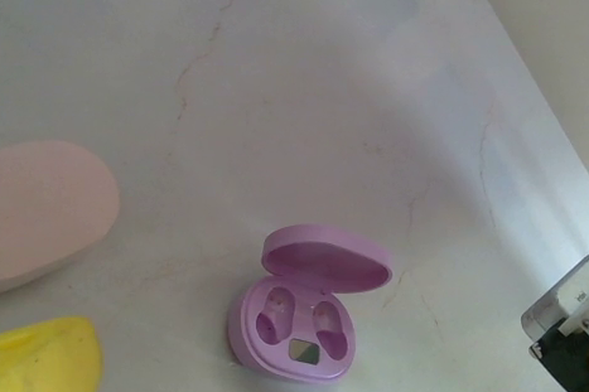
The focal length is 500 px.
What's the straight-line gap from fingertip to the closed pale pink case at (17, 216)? 0.110 meters.
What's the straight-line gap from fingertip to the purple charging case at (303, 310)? 0.121 meters.
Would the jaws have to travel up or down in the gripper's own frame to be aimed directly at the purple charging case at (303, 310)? Down.
